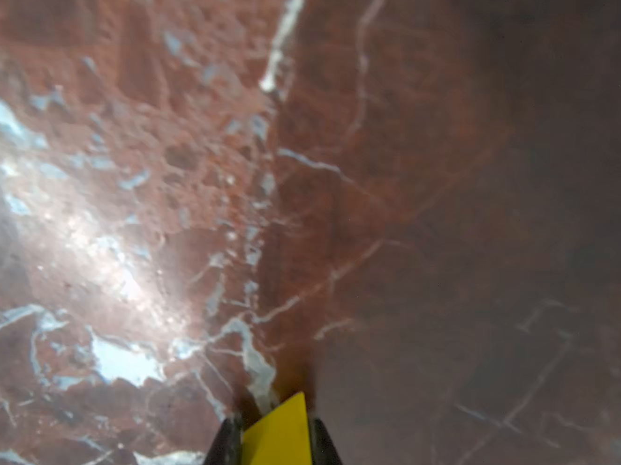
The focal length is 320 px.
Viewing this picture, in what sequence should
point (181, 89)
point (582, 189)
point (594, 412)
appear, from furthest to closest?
point (594, 412) → point (582, 189) → point (181, 89)

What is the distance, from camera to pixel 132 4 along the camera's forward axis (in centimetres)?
6.0

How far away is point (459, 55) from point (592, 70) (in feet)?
0.096

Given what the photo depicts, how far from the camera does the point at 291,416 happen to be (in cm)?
8.6

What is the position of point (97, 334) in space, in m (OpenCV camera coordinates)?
(-0.059, 0.026, 0.079)

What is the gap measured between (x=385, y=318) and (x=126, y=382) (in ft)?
0.252

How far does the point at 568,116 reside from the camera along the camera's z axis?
8.0 cm

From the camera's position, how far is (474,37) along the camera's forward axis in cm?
7.2

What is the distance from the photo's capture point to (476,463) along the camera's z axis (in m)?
0.114

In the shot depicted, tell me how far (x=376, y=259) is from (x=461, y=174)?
2.7 cm

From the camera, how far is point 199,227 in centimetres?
7.4

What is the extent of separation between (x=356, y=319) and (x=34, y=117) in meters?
0.089

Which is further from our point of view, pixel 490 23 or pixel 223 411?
pixel 223 411

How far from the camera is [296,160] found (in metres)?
0.074

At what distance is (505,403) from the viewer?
0.107 meters

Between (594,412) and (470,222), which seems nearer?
(470,222)

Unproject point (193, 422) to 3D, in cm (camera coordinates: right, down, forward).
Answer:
(-3.7, 5.6, 9.3)

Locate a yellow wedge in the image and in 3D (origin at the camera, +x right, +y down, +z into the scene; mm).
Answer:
[276,454], at (-9, 53, 78)
